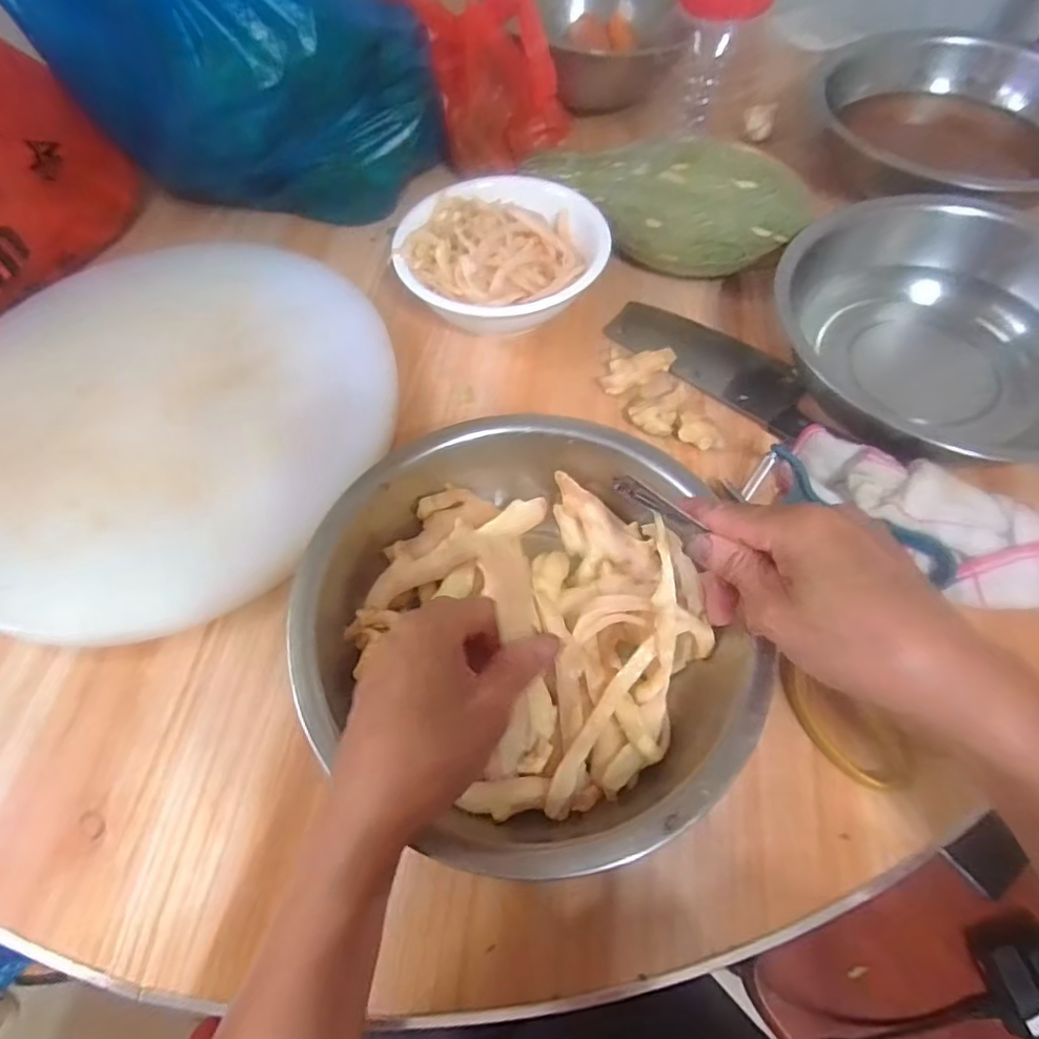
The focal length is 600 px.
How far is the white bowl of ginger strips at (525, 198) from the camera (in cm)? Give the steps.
Opposite edges: (390, 251), (612, 251)
Physical size ≈ 20.8 cm
Size in the image = 612 − 390 = 222 px
Distance from the camera = focal length × physical size ÷ size in the image = 600 × 20.8 ÷ 222 = 56.2 cm
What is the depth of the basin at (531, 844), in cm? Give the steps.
Opposite edges: (286, 657), (776, 657)
Physical size ≈ 32.0 cm
Size in the image = 776 − 286 = 490 px
Distance from the camera = focal length × physical size ÷ size in the image = 600 × 32.0 ÷ 490 = 39.2 cm
